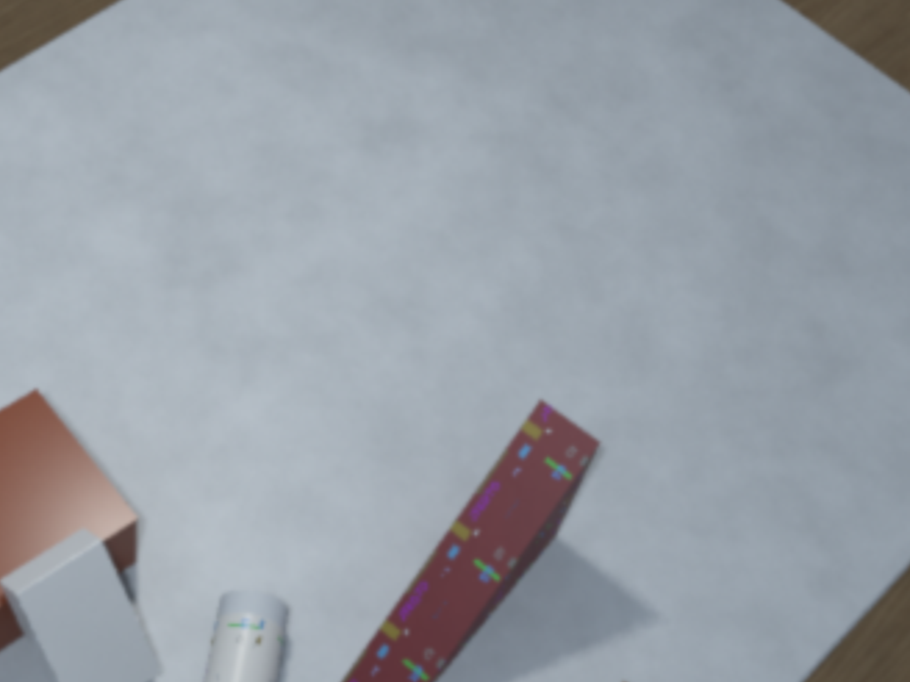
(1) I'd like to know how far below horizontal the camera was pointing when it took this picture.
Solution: 56°
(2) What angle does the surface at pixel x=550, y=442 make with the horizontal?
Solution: 36°
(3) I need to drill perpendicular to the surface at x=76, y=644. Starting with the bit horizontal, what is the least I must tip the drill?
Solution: 41°
